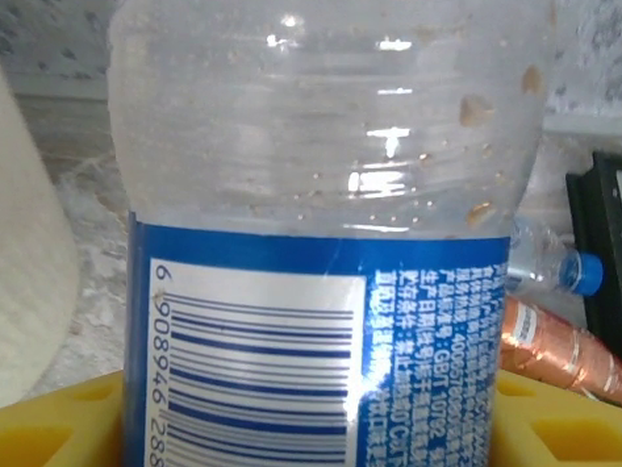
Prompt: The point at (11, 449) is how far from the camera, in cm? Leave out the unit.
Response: 7.0

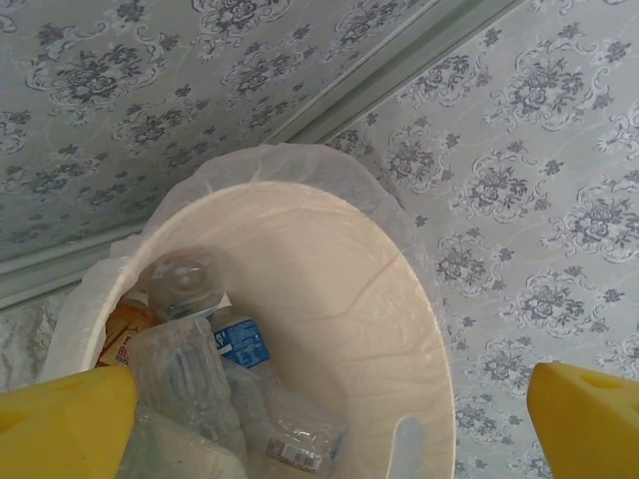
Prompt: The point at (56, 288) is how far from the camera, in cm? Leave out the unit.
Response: 40.9

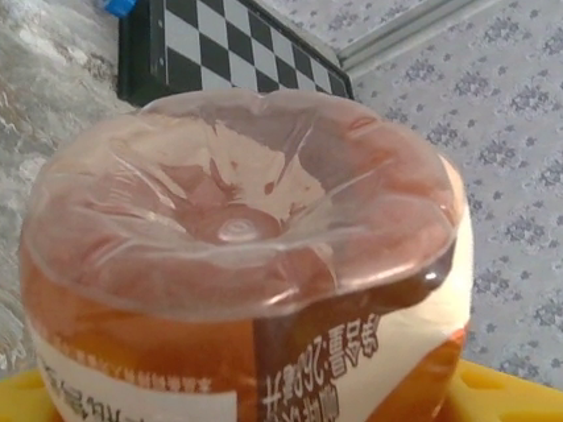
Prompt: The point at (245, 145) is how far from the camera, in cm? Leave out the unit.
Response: 8.2

